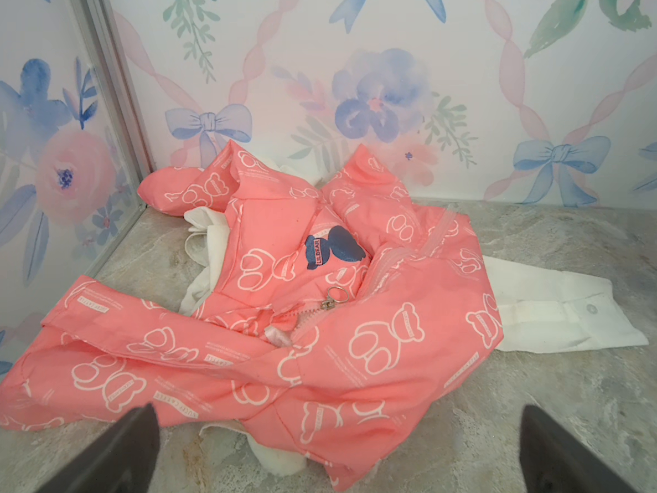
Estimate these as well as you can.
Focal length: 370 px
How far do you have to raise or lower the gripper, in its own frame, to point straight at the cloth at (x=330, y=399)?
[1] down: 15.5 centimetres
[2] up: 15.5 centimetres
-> [1]
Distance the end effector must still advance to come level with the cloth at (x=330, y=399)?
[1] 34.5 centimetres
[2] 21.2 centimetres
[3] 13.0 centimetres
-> [3]
